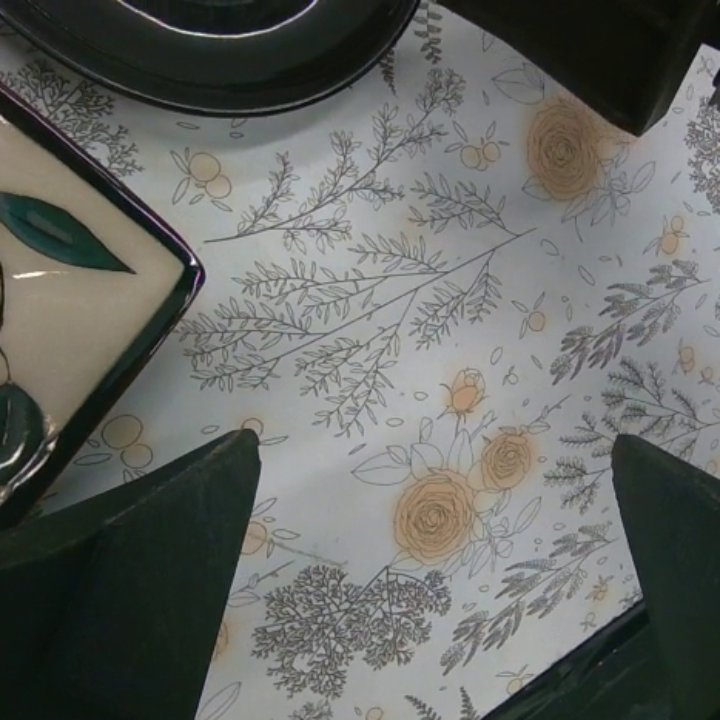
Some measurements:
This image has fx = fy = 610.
> What is the lateral distance, with direction, from the gripper tips to the small black plate at pixel (210,57) in millimetres? Count left as positive.
67
> Find the depth of the small black plate at pixel (210,57). Use millimetres.
177
